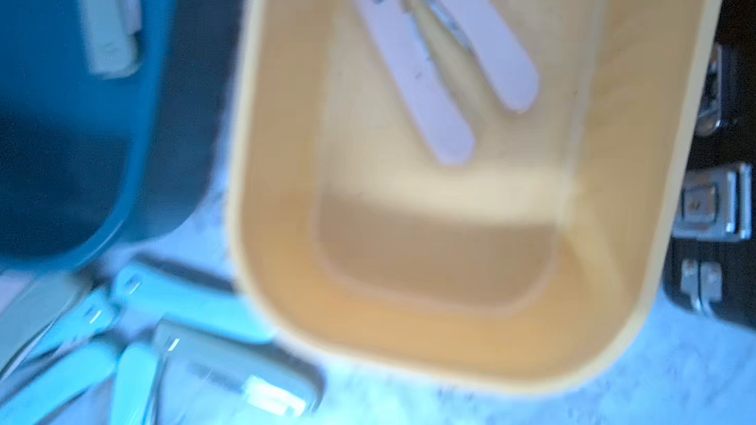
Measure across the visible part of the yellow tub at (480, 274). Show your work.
Actual size: about 16.3 cm
Opposite edges: (235, 116), (682, 175)
Size in the image = sqrt((682 - 235)^2 + (175 - 116)^2) = 451 px
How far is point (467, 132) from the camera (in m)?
0.18
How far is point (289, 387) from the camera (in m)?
0.19
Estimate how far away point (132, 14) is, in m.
0.18
